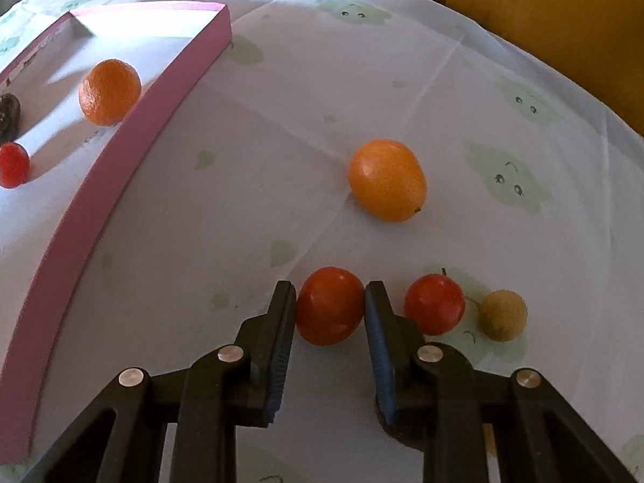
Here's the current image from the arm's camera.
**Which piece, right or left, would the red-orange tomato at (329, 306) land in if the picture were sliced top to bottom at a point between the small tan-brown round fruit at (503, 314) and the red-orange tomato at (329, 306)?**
left

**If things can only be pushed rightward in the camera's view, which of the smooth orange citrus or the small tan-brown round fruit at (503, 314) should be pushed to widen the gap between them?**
the small tan-brown round fruit

